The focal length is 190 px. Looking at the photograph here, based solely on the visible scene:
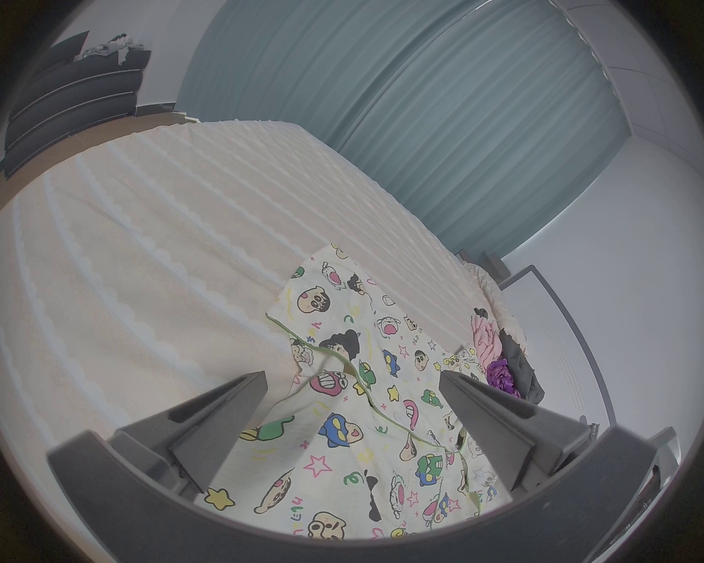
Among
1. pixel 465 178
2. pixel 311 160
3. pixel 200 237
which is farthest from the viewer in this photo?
pixel 465 178

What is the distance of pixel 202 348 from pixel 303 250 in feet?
0.714

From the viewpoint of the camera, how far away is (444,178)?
1.191 m

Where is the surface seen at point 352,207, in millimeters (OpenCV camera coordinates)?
(4, -230, 573)

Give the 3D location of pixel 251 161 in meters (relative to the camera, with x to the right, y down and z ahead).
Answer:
(-0.247, -0.297, 0.389)

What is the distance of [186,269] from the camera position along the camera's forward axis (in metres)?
0.177

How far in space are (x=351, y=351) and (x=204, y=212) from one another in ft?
0.944

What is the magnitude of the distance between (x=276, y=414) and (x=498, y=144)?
1.745 meters

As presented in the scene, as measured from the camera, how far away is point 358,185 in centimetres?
76.8

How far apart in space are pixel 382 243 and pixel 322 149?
0.655 m

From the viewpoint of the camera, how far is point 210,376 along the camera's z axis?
139 millimetres

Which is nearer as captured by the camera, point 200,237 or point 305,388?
point 305,388

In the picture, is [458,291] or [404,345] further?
[458,291]

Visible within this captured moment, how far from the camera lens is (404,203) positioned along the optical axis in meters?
1.365

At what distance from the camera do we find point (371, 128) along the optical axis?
105.2 centimetres

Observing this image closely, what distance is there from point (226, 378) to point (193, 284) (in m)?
0.110

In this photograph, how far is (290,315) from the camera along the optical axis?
0.231m

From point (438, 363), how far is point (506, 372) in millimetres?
360

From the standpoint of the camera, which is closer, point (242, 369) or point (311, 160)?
point (242, 369)

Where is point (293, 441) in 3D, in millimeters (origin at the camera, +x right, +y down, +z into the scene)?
(-45, 125, 117)

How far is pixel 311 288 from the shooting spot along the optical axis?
0.898 feet

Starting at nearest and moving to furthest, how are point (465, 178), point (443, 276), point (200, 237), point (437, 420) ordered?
point (200, 237)
point (437, 420)
point (443, 276)
point (465, 178)

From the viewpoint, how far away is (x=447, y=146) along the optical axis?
1.048 meters
